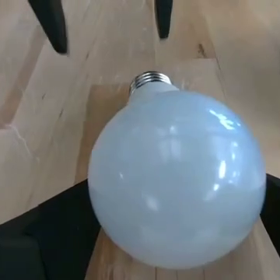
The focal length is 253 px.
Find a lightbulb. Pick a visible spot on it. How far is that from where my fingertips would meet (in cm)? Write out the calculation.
Where the fingertips would meet: at (182, 184), depth ≈ 10.9 cm
Lightbulb: at (176, 175), depth ≈ 6.9 cm
Forward = object depth - fingertip depth = 6.9 - 10.9 = -4.0 cm
Right of the fingertips ≈ -0.6 cm
Down from the fingertips ≈ -0.9 cm
Straight-line distance = √(forward² + right² + down²) = √((-4.0)² + (-0.6)² + (-0.9)²) = 4.1 cm
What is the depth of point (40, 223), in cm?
6.4
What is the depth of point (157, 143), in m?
0.071
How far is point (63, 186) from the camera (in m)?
0.119
